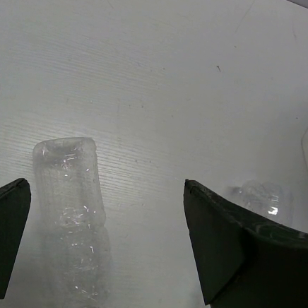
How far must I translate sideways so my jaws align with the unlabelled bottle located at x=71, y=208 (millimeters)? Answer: left: 45 millimeters
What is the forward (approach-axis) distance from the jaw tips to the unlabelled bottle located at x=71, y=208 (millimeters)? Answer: 72 millimeters
